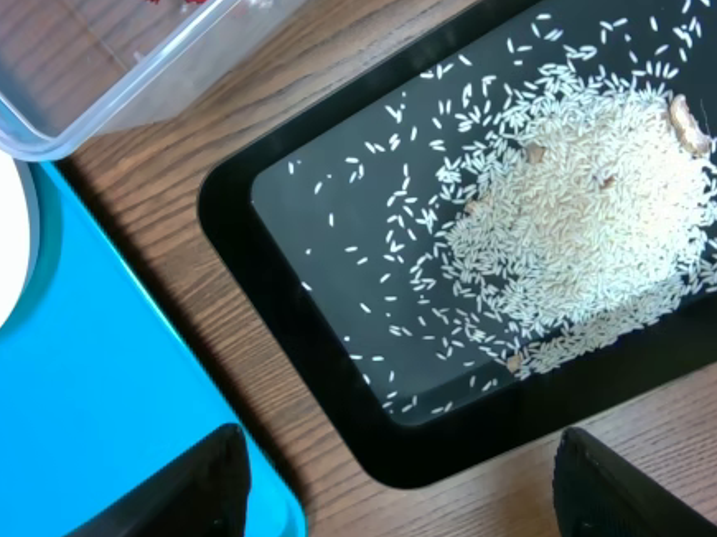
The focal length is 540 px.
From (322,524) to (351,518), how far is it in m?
0.020

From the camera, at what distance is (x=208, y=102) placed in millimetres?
275

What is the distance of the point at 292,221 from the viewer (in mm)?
283

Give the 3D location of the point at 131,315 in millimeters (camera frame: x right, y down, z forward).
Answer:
(-129, 27, 316)

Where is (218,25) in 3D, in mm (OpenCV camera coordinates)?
(-47, -82, 183)

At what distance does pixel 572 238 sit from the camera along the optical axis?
261 millimetres

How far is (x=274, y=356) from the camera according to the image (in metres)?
0.312

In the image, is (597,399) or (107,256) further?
(107,256)

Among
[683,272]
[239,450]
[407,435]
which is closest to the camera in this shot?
[239,450]

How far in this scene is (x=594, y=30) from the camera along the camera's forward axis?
0.234 meters

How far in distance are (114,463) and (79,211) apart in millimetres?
164

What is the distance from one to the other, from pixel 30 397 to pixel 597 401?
33.0cm

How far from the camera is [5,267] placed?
31.2 centimetres

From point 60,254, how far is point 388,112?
0.657 ft

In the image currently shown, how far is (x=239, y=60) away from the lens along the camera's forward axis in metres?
0.267

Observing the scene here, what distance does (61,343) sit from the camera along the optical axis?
0.328 m

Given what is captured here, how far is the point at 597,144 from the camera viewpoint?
247 mm

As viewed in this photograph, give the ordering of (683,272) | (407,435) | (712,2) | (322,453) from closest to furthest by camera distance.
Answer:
(712,2)
(683,272)
(407,435)
(322,453)

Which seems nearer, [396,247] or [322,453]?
[396,247]

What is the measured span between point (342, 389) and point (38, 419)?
0.655ft

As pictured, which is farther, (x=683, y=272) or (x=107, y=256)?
(x=107, y=256)

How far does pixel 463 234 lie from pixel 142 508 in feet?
0.733

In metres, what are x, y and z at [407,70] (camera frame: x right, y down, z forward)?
(0.024, -0.093, 0.248)
